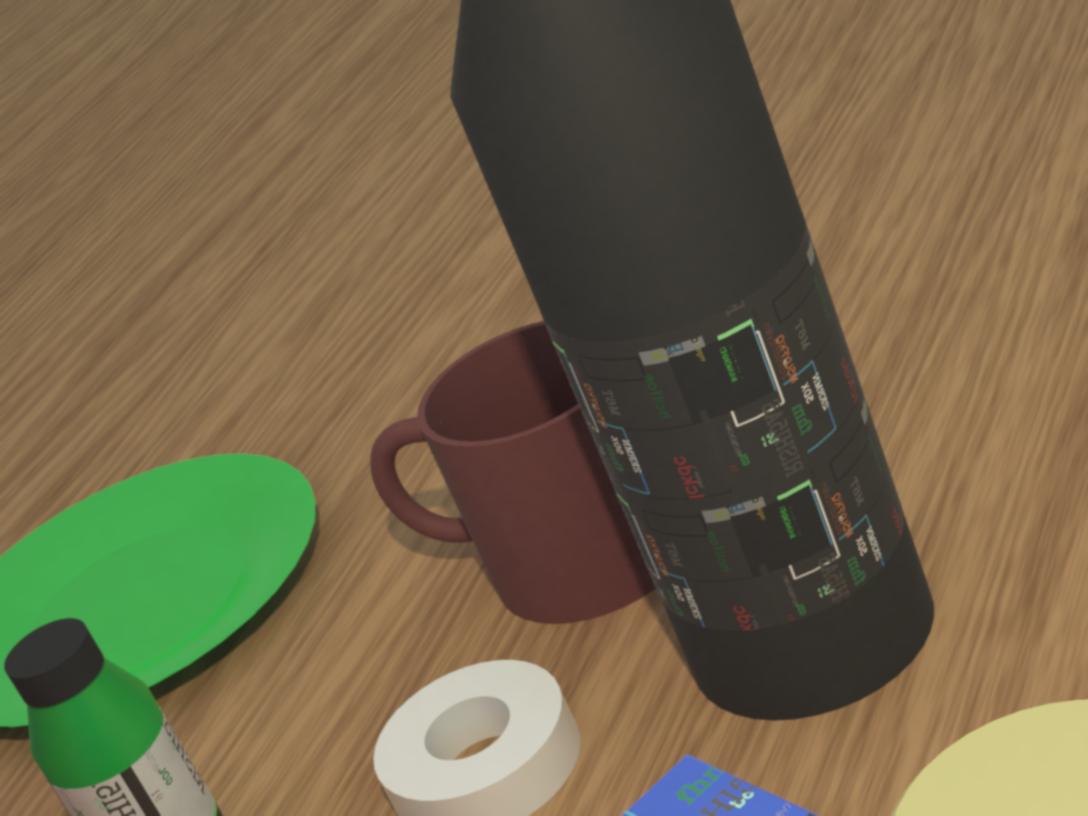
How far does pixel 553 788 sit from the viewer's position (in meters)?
0.707

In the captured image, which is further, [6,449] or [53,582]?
[6,449]

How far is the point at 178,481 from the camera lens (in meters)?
0.970

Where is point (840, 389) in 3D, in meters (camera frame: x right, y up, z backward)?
(0.093, 0.006, -0.655)

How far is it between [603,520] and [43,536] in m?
0.327

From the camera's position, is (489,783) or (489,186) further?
(489,783)

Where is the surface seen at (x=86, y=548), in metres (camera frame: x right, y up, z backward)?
(-0.211, -0.064, -0.959)

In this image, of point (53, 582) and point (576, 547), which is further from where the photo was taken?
point (53, 582)

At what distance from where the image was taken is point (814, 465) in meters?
0.651

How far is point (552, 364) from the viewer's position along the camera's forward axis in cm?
81.9

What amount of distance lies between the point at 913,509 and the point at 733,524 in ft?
0.455

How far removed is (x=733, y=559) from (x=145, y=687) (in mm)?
208

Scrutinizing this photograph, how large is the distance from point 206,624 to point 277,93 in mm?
639

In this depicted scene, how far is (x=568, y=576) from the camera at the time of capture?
2.541ft

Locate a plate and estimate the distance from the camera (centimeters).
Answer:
(158, 563), 93.1 centimeters

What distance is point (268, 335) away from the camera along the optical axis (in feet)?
3.613

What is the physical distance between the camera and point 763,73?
1.156 m

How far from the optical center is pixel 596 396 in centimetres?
64.8
